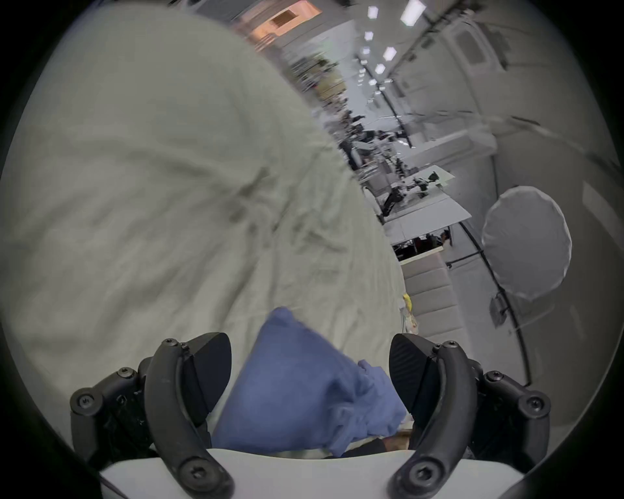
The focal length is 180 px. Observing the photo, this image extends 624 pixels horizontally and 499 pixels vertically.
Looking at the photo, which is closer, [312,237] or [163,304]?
[163,304]

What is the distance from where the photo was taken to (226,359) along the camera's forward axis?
0.293 feet

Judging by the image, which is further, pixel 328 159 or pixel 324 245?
pixel 328 159

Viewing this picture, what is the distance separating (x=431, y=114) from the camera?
488.3 centimetres

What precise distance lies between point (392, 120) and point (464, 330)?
24.320ft

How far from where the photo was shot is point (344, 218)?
19.11 inches

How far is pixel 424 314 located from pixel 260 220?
115.4cm

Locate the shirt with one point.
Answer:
(296, 391)

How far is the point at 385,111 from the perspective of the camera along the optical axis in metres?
5.235

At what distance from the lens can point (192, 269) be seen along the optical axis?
11.9 cm

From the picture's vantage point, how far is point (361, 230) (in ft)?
2.029

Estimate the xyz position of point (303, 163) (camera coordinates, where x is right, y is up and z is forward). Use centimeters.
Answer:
(-2.0, 19.0, 37.7)

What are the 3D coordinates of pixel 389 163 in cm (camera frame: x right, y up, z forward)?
(167.7, 188.9, 354.3)

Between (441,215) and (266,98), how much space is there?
330.4 cm

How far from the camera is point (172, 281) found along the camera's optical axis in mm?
102

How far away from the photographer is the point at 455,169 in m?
4.698

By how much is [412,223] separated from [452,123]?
537.9cm
